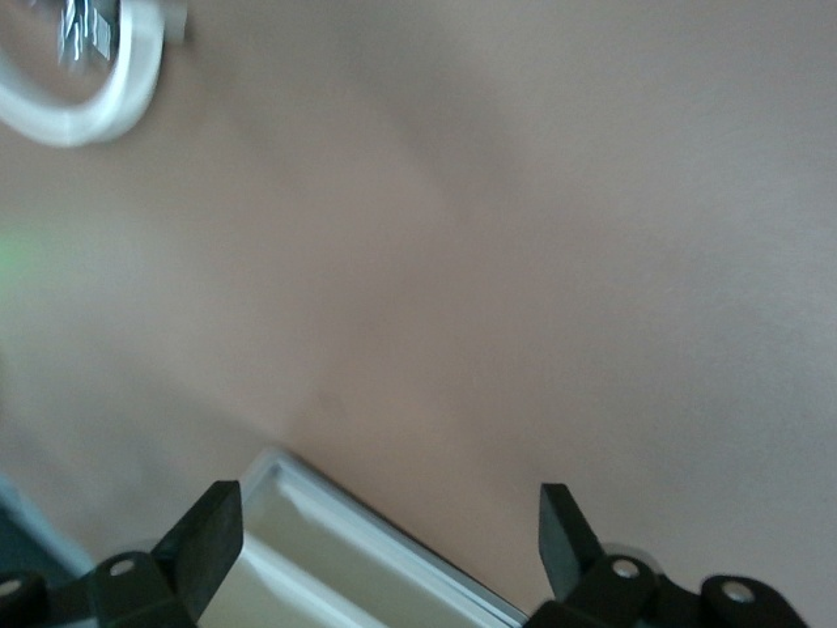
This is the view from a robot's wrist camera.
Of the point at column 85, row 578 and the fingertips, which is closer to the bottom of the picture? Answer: The point at column 85, row 578 is nearer the bottom of the picture than the fingertips.
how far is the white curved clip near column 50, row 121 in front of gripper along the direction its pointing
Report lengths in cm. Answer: Something like 19.4 centimetres.
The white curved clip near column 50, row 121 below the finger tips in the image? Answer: No.
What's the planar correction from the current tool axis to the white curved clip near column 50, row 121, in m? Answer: Move 0.243 metres left and 0.181 metres up.
